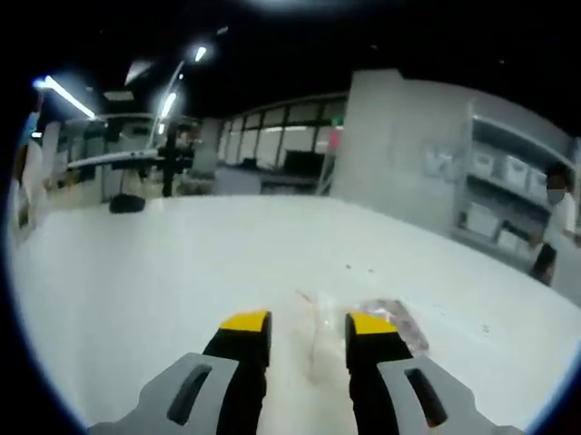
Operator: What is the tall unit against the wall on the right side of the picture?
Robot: A shelving unit
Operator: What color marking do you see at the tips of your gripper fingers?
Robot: Yellow tips
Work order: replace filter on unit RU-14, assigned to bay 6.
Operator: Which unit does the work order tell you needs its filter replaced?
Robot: The filter needs replacing on unit RU-14.
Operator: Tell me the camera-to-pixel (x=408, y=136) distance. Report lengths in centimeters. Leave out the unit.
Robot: 240.8
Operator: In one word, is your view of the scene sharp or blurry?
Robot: Blurry
